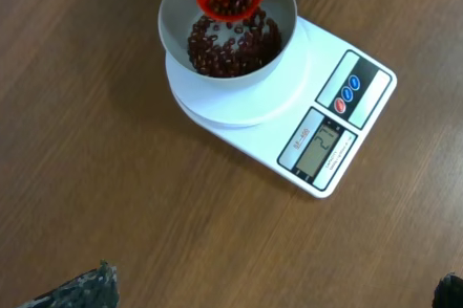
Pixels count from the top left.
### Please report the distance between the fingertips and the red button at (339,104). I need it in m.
approx 0.275 metres

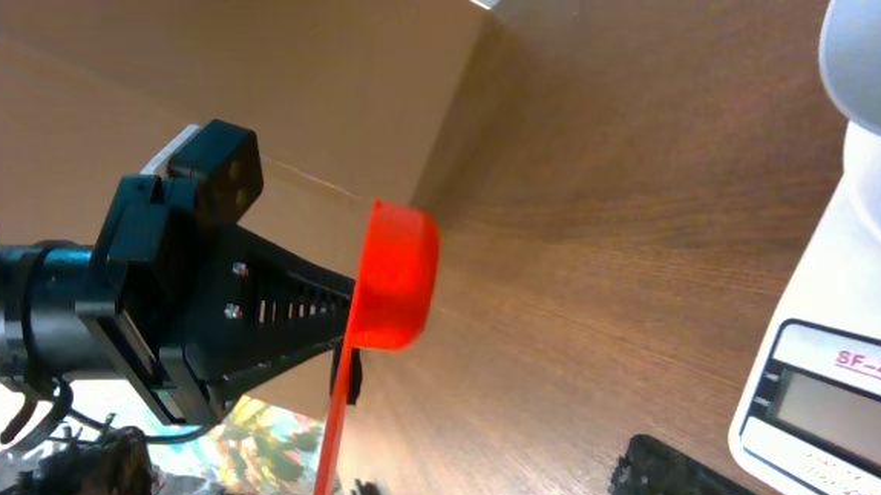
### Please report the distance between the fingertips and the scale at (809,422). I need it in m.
approx 0.174 metres

